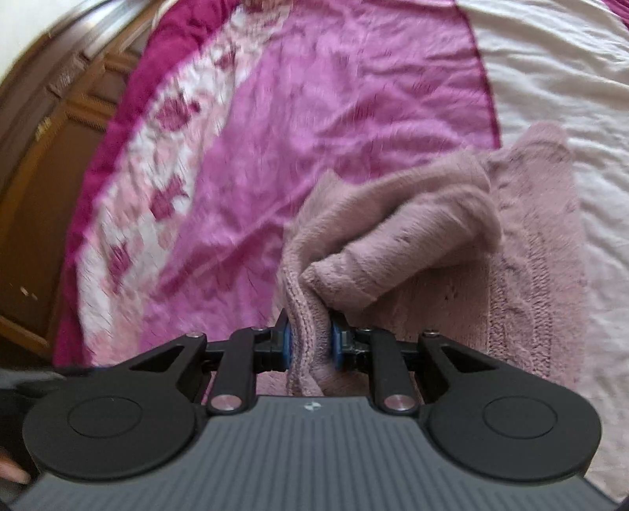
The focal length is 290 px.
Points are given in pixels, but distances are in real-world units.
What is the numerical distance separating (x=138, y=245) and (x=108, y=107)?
2.270ft

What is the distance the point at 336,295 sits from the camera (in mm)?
117

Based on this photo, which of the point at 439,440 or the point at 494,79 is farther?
the point at 494,79

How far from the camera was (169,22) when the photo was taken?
0.649 meters

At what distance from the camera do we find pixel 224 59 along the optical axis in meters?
0.633

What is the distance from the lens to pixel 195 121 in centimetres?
54.1

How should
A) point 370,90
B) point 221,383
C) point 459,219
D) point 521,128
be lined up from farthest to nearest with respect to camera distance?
point 370,90 > point 521,128 > point 459,219 > point 221,383

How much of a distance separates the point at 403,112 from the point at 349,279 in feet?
0.801

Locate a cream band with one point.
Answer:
(550,79)

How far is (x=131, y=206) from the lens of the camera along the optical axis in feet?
1.538

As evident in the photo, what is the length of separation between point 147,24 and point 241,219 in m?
1.242

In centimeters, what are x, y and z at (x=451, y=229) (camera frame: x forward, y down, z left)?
(11.2, -0.7, -5.7)

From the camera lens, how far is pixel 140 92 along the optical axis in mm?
547

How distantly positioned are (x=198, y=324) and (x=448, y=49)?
45.6cm

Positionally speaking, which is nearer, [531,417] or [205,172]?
[531,417]

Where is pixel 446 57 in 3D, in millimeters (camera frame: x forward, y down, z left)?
(276, -228, -160)

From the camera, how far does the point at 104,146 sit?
1.711ft

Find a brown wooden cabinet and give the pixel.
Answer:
(47, 157)

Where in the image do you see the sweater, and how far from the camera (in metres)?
(393, 244), 0.115 metres

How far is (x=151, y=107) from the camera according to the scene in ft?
1.826
